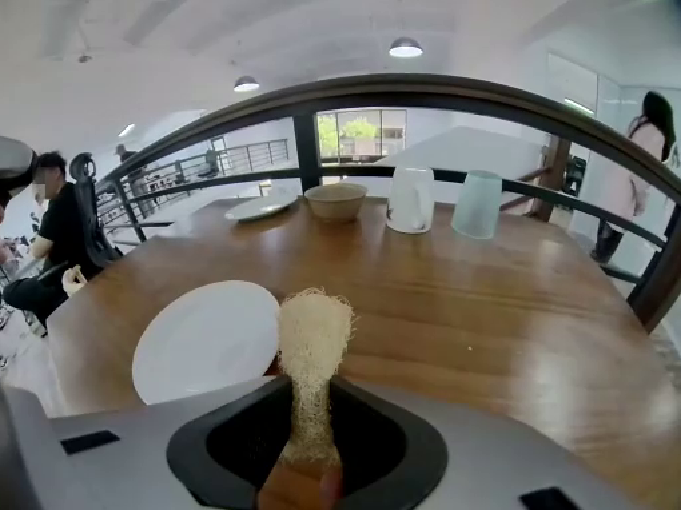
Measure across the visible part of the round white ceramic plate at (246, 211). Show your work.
Actual span ≈ 16.5 cm
Edges: (226, 216), (297, 198)
Span in the image = √((297 − 226)² + (216 − 198)²) = 73 px
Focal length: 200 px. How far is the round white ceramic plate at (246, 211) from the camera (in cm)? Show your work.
Distance = focal length × actual span / span in the image = 200 × 16.5 / 73 = 45.2 cm
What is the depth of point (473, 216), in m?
0.270
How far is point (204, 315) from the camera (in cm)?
19.4
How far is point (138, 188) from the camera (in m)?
2.835
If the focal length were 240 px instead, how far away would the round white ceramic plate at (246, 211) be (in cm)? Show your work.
Distance = focal length × actual span / span in the image = 240 × 16.5 / 73 = 54.2 cm
